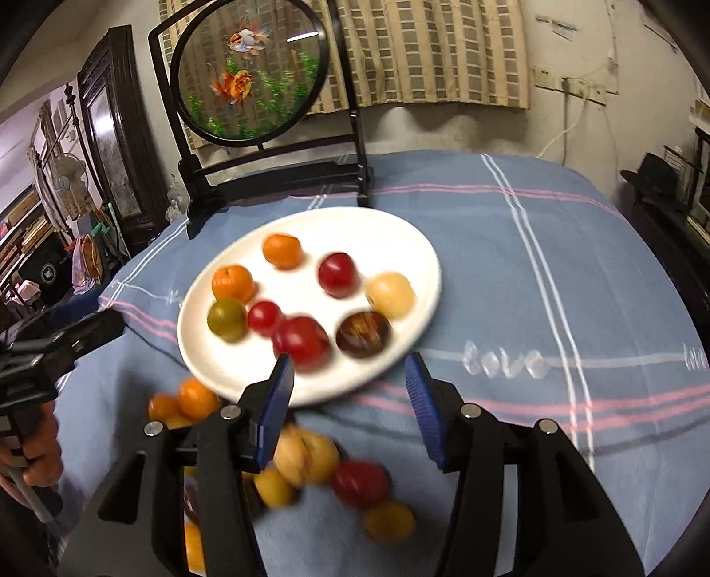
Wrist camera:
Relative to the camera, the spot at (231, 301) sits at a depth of twenty-three centimetres.
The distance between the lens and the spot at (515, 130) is seventy-five centimetres.
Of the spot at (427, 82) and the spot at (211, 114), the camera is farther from the spot at (427, 82).
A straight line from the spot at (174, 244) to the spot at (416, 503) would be fifty-four centimetres long.
